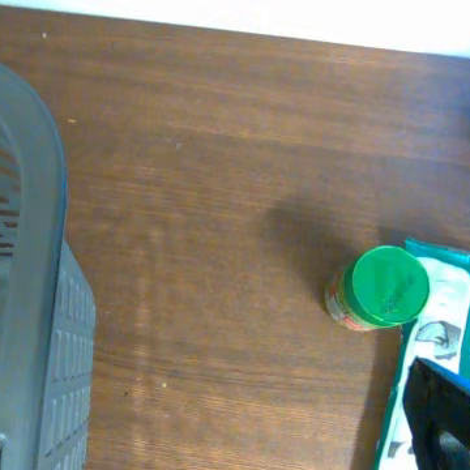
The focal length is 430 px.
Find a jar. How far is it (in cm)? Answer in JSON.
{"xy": [377, 289], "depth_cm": 35.4}
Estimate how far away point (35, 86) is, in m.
0.506
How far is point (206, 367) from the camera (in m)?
0.414
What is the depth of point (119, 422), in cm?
39.8
